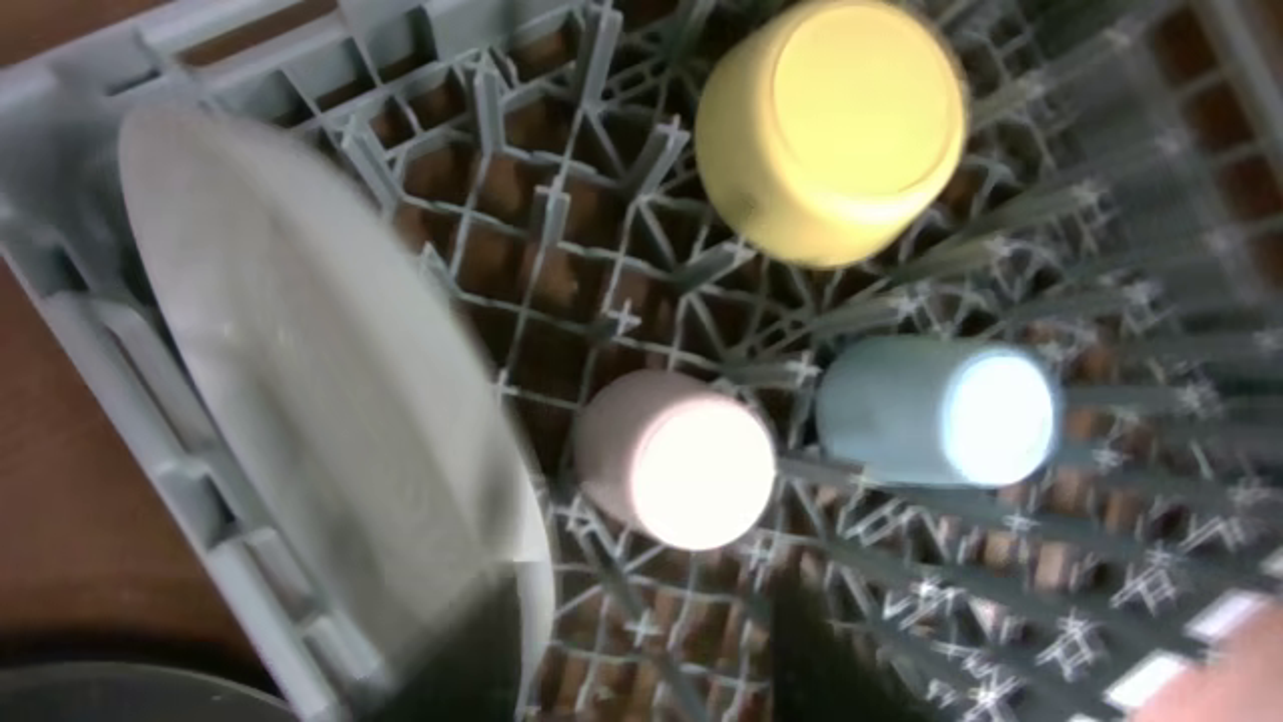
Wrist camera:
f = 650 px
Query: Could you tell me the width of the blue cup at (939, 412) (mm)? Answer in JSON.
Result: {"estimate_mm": 62}
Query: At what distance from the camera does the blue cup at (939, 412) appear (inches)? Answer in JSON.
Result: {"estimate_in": 10.1}
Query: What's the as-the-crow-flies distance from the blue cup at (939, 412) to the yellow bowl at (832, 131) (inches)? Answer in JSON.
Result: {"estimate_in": 4.8}
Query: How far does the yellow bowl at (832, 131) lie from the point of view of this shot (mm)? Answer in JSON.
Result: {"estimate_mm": 268}
